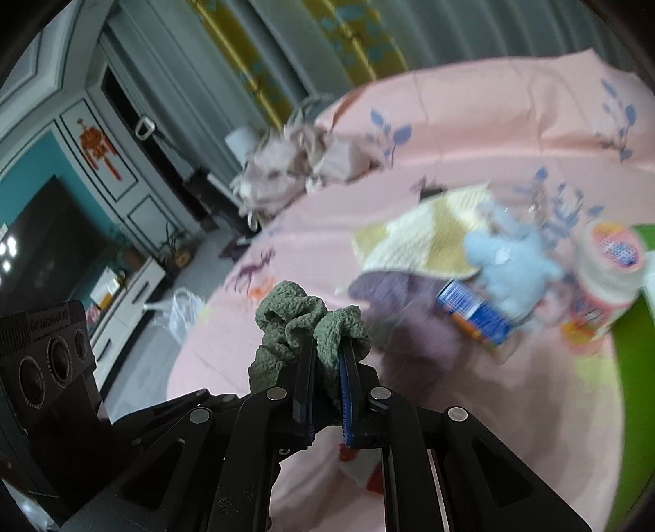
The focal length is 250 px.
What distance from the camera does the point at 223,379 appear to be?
0.312 m

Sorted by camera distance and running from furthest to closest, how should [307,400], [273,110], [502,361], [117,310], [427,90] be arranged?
[117,310] → [273,110] → [427,90] → [502,361] → [307,400]

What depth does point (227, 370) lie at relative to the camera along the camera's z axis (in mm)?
321

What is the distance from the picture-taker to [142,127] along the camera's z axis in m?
0.860

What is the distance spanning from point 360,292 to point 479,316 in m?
0.110

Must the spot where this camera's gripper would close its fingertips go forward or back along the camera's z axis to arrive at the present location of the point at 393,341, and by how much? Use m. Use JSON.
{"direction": "forward", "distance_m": 0.044}

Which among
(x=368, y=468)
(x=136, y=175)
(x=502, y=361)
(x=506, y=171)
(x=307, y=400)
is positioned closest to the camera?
(x=307, y=400)

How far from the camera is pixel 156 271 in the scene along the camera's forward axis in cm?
174.1

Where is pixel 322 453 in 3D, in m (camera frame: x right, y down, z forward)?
(-0.002, 0.156, 0.189)

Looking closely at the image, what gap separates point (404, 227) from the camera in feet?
0.777

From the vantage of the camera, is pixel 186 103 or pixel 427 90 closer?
pixel 427 90

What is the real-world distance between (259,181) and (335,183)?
0.189m

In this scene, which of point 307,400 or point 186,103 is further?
point 186,103

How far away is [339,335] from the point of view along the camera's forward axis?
0.359 ft

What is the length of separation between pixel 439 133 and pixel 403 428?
0.561m

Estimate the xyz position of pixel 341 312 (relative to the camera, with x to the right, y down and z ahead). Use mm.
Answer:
(7, 15, 119)

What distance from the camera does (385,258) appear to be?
228mm

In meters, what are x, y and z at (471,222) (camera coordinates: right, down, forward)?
(0.146, -0.057, 0.218)

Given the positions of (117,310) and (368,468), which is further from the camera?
(117,310)

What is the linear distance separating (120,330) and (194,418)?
2115 mm

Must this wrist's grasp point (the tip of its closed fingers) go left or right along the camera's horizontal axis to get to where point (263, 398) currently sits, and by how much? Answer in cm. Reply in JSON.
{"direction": "left", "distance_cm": 2.1}

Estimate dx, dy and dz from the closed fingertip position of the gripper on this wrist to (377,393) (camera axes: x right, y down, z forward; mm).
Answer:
(16, 2, -52)

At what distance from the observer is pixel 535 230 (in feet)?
0.527

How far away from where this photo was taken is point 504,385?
0.155m

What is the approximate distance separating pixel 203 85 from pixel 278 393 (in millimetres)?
1527

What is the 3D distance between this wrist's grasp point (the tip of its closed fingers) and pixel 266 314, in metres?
0.039

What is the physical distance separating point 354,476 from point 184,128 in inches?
69.73
